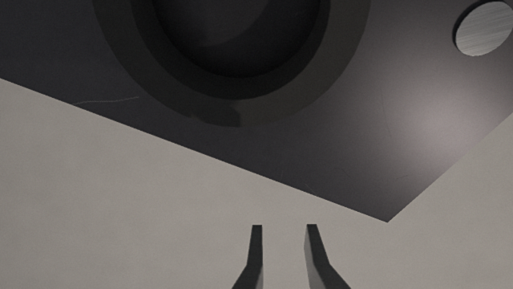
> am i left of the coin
yes
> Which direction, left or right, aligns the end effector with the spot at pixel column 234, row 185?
left
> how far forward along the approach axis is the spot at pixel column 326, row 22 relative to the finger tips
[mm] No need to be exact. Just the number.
44
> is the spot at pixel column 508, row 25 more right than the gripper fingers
yes
